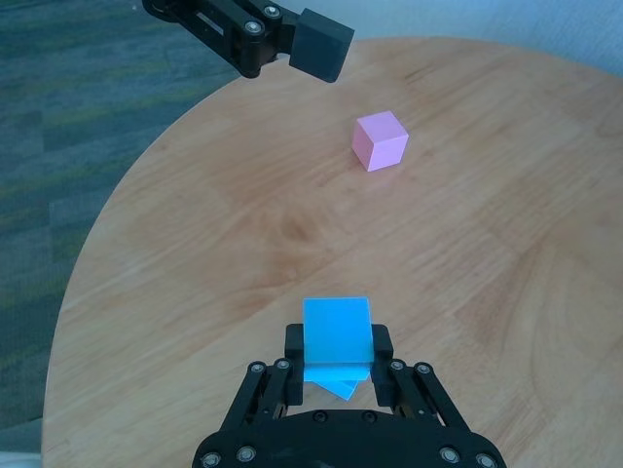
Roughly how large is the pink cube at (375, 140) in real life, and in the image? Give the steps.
Real size ~ 4.5 cm
Opposite edges: (352, 147), (407, 133)
Size in the image = sqrt((407 - 352)**2 + (147 - 133)**2) = 57 px
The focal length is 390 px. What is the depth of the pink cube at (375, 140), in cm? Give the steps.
Distance = focal length * real size / size in the image = 390 * 4.5 / 57 = 30.8 cm
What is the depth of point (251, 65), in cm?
12.5
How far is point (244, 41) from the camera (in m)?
0.119
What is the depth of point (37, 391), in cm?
86.9
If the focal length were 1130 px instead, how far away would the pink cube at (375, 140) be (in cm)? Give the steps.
Distance = focal length * real size / size in the image = 1130 * 4.5 / 57 = 89.2 cm
